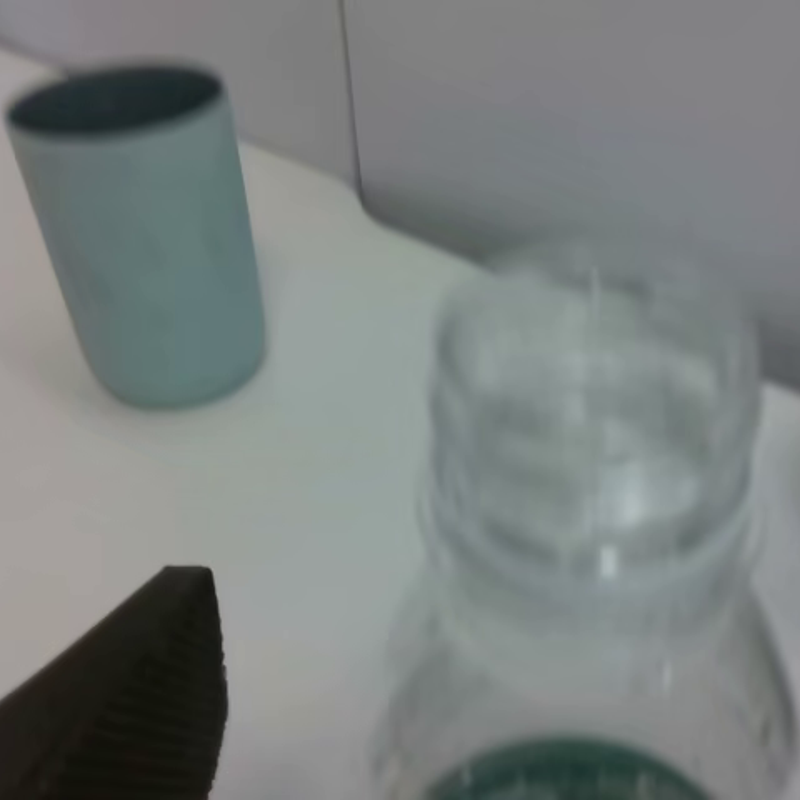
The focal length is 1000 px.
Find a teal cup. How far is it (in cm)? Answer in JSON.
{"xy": [125, 154], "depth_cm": 29.6}
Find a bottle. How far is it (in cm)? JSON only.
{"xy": [585, 657], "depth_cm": 27.6}
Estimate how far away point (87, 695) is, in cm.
9.5
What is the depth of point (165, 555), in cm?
31.3
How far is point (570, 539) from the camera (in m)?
0.314
